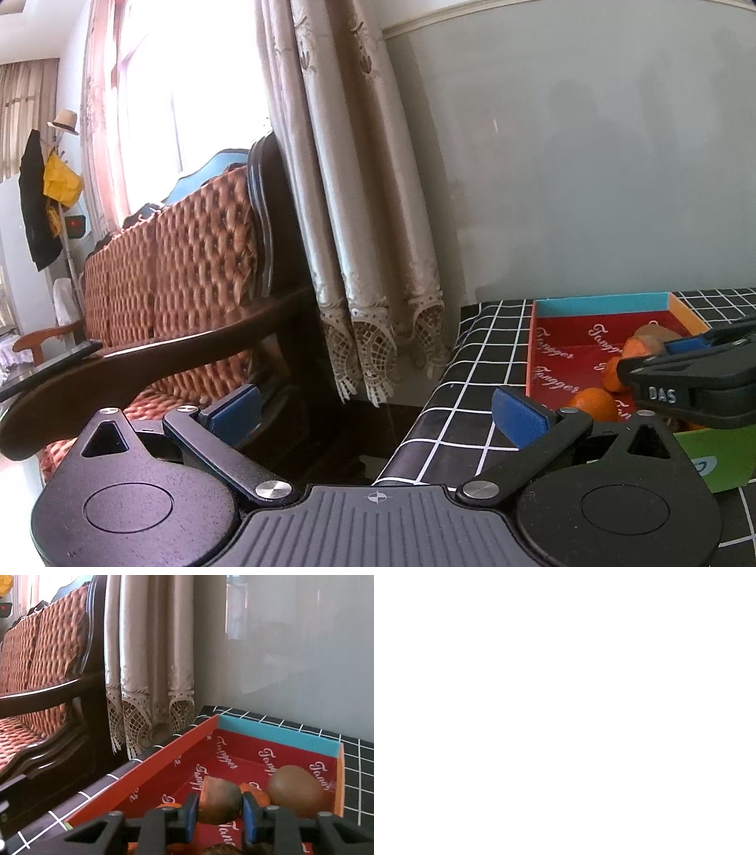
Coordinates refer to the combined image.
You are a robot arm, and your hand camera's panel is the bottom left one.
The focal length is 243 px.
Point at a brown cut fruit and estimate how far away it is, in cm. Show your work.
Pixel: (219, 802)
Opposite edges: (216, 824), (224, 779)
Size in pixels = √((224 - 216)² + (824 - 779)²) = 46 px
Actual size ≈ 2.5 cm
Depth = focal length × actual size / size in pixels = 243 × 2.5 / 46 = 13.2 cm
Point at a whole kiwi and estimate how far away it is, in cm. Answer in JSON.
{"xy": [296, 791], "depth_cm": 20.9}
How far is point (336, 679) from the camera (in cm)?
42.3
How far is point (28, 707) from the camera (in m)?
0.392
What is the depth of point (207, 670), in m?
0.560
